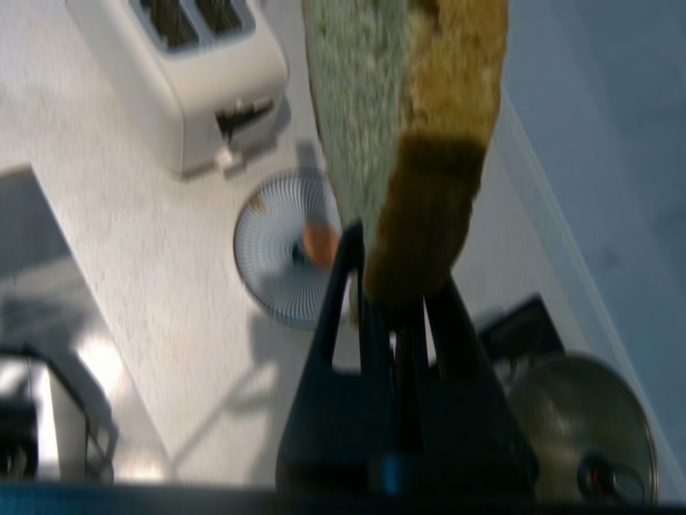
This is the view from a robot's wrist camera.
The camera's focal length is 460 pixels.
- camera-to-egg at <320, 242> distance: 49.6 cm
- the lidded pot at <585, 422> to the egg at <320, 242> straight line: 39.2 cm
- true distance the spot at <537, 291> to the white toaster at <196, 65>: 56.1 cm
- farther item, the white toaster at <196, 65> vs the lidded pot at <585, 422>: The lidded pot
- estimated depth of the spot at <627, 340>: 67.1 cm
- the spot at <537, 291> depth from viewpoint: 69.2 cm
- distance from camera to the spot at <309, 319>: 50.6 cm
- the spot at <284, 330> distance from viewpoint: 52.0 cm
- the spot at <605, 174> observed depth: 61.5 cm
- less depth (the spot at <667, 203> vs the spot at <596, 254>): The spot at <667, 203>
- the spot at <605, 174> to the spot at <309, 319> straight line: 44.3 cm
